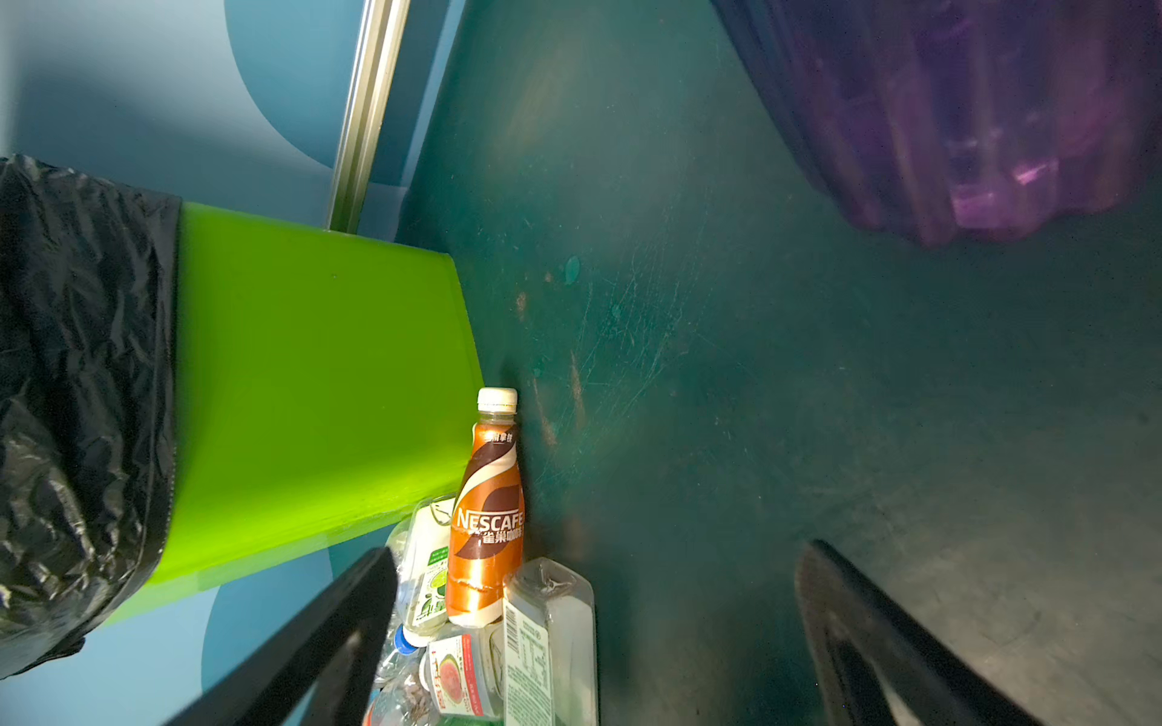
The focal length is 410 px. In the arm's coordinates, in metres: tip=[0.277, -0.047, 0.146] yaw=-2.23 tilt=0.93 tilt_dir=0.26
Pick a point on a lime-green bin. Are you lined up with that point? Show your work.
Lime-green bin: pixel (328, 369)
Where the gripper would land if lowered straight down: (796, 461)
Error right in the picture ~ -0.289 m
Error up in the picture ~ 0.037 m
Picture right, in the arm's axes = (cos(yaw), sin(yaw)) = (cos(-2.23), sin(-2.23)) = (-0.612, -0.790)
Picture up, in the arm's axes = (-sin(yaw), cos(yaw)) = (0.790, -0.612)
Move = error right * picture right + error up * picture up = -0.289 * (-0.612, -0.790) + 0.037 * (0.790, -0.612) = (0.206, 0.206) m
New position = tip + move = (0.277, -0.047) + (0.206, 0.206) = (0.483, 0.159) m
Length of the move = sqrt(0.206**2 + 0.206**2) = 0.291 m
Lined up (within 0.02 m)? 0.291 >= 0.02, so no
